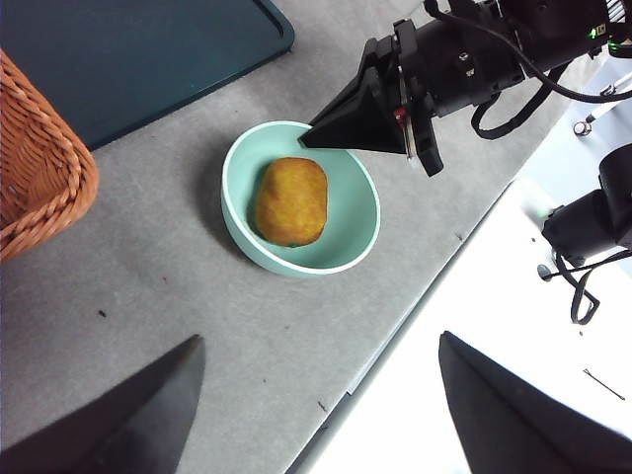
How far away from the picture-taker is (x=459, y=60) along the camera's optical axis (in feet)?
0.920

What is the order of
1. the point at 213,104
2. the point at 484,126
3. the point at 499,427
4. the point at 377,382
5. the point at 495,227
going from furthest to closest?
the point at 484,126 > the point at 495,227 > the point at 213,104 > the point at 377,382 > the point at 499,427

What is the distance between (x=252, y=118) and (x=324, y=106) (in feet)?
0.261

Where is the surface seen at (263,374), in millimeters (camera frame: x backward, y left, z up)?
(-310, 42, -95)

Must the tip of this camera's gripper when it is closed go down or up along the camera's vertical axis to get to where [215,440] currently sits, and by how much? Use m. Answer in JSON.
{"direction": "down", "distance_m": 0.097}

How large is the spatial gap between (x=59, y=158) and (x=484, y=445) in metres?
0.252

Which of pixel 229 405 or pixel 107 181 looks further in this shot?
pixel 107 181

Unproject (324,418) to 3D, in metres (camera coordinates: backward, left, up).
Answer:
(-0.316, -0.001, -0.127)

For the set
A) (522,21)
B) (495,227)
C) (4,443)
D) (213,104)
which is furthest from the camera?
(495,227)

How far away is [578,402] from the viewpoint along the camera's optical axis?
42.4 cm

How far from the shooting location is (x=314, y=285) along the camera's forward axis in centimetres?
35.5

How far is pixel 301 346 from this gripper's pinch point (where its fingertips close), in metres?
0.213

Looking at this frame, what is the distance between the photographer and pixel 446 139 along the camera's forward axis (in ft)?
1.621

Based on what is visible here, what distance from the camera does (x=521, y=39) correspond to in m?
0.268

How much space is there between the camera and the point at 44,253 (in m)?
0.280

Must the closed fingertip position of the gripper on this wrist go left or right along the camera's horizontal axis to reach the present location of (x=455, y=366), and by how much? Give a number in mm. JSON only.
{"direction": "right", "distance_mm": 30}

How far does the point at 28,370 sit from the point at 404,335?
0.261 meters

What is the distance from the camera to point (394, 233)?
0.411 meters

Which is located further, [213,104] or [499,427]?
[213,104]

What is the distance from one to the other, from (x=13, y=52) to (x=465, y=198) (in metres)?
0.409

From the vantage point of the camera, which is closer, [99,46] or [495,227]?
[99,46]

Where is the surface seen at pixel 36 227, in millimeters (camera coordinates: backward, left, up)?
(-225, 144, 5)

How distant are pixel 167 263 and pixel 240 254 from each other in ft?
0.174

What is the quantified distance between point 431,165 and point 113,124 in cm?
23.0

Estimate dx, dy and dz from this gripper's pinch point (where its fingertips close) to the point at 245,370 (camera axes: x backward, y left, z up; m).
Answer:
(-0.183, 0.054, -0.061)

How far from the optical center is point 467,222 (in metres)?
0.457

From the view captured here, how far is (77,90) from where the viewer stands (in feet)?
1.072
